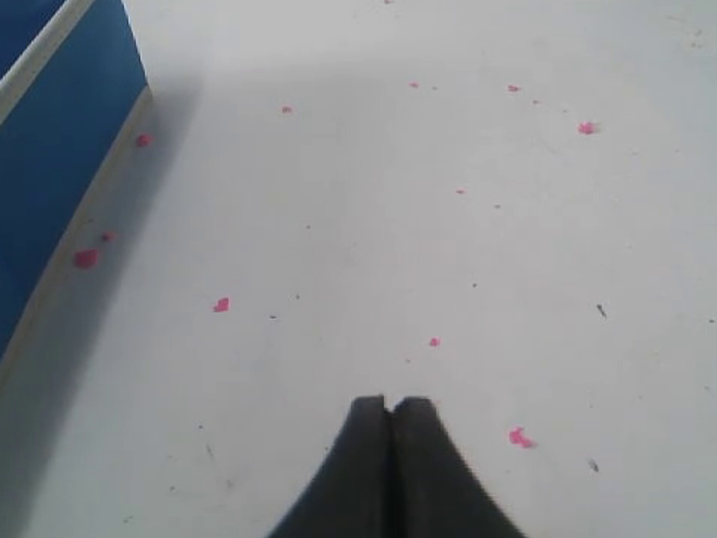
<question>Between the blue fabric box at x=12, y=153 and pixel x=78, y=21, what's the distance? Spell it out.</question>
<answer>Ninety-five millimetres</answer>
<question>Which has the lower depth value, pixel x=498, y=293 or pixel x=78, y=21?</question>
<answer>Pixel x=498, y=293</answer>
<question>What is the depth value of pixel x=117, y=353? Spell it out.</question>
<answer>Three hundred twenty-five millimetres</answer>
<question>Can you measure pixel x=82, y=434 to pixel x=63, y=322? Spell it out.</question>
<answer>Sixty-six millimetres</answer>
